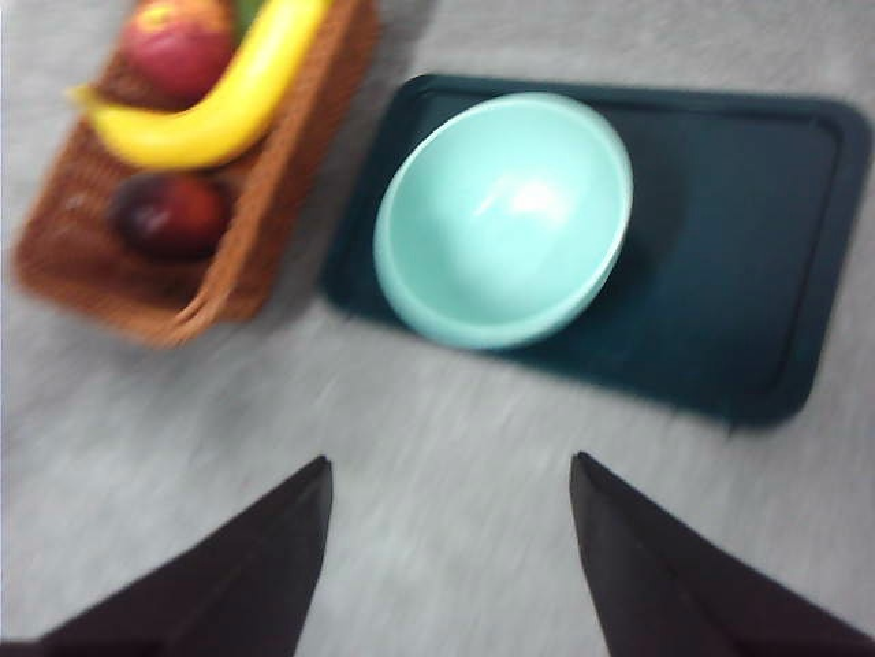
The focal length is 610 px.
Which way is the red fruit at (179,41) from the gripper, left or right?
left
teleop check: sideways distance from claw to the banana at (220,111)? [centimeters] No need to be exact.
left: 14 centimeters
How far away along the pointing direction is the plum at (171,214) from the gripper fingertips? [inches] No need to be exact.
10 inches
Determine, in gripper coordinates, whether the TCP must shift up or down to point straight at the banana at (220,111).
up
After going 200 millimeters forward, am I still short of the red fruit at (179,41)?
yep
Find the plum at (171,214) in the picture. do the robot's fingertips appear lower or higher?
lower
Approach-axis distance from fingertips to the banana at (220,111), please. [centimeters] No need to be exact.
31 centimeters
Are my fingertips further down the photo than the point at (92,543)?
nope
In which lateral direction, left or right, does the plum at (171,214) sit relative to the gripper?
left
